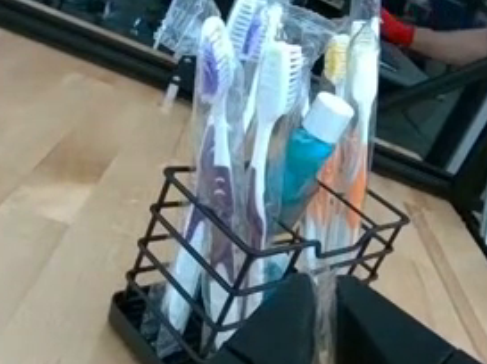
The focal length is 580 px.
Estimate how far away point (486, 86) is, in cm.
77.5
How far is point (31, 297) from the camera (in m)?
0.331
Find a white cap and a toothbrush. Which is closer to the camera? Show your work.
White cap: at (329, 115), depth: about 32.6 cm
Toothbrush: at (282, 59), depth: about 24.2 cm
Comparison: 24.2 < 32.6
Closer to the camera: toothbrush
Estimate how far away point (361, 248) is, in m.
0.377
